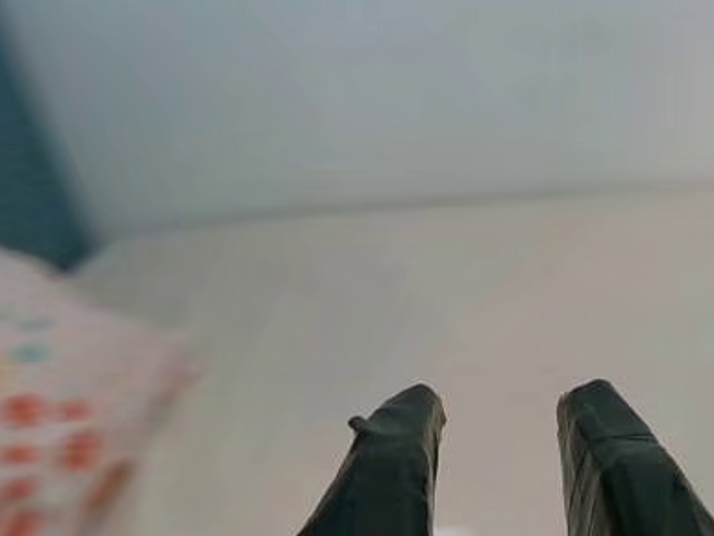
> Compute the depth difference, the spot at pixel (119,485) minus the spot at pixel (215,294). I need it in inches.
Roughly -11.9 inches.
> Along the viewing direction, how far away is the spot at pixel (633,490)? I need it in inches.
Roughly 2.8 inches.
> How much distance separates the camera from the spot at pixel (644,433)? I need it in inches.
Roughly 3.3 inches.
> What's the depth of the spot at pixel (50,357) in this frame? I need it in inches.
Roughly 27.0 inches.
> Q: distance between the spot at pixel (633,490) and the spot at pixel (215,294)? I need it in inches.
Roughly 36.2 inches.
